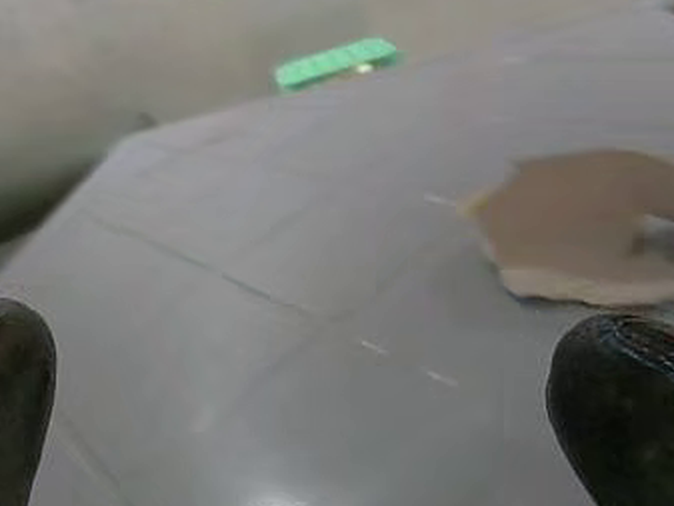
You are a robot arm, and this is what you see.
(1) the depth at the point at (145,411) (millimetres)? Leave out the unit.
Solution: 305
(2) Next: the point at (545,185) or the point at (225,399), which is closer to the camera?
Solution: point at (225,399)
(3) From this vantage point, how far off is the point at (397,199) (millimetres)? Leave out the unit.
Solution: 445
